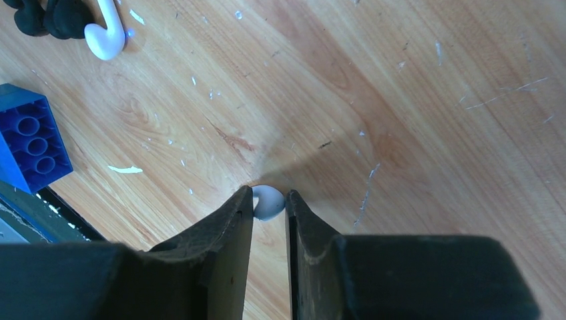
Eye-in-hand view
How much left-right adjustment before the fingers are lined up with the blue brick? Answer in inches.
Something like 6.6 inches to the left.
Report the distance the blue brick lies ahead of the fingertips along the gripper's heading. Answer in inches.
Looks like 1.8 inches.
